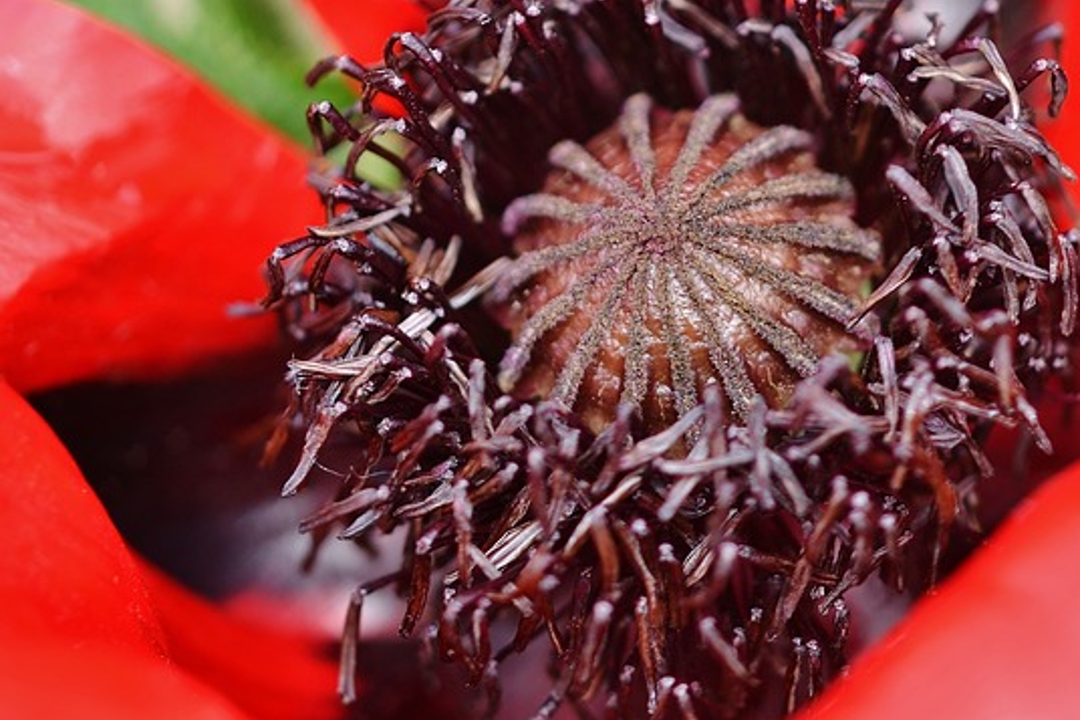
### What's the length of the vector from pixel (138,331) to the poppy seed capsule @ (680,265)? Tell me briefly.
Straight-line distance, pixel (138,331) to the poppy seed capsule @ (680,265): 0.027 meters.

### Please report the distance between the lens and the poppy seed capsule. Use a full sentence.
The scene depth at the poppy seed capsule is 0.122 meters.

### What depth does the camera see pixel (482,481) at? Use a full sentence.
The picture puts pixel (482,481) at a depth of 0.120 meters.

